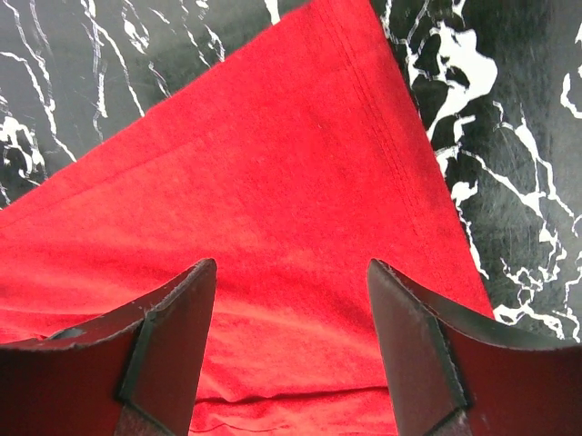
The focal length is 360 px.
Now determine: the spot at (245, 292) or the spot at (399, 251), which is farther from the camera?
A) the spot at (399, 251) B) the spot at (245, 292)
B
the camera and the spot at (412, 54) more than 5.2 inches apart?
A) No B) Yes
B
Does the spot at (180, 341) or the spot at (558, 315) sit farther from the camera?
A) the spot at (180, 341) B) the spot at (558, 315)
B
Guess how far the spot at (165, 37) is from the lens.
A) 1.8 inches B) 8.4 inches C) 18.4 inches D) 3.8 inches
B
Could you estimate how far the spot at (340, 203) is from the camera?
A) 8.3 inches B) 87.6 inches C) 18.2 inches D) 39.9 inches
A
